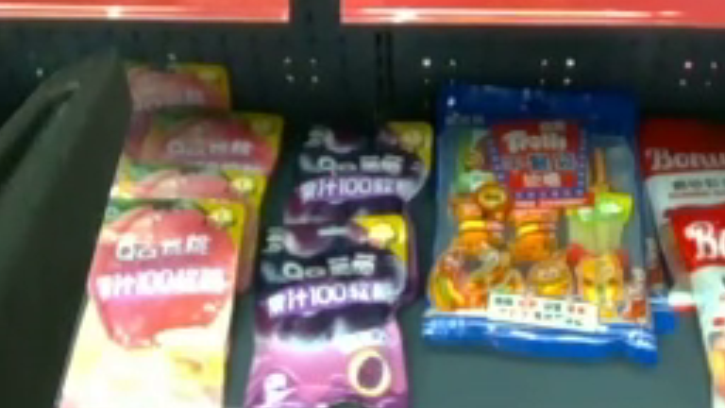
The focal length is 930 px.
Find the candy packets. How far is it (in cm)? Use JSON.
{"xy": [539, 228], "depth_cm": 66.8}
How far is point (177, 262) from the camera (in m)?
0.643
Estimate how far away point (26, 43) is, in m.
0.794
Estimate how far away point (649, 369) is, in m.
0.624
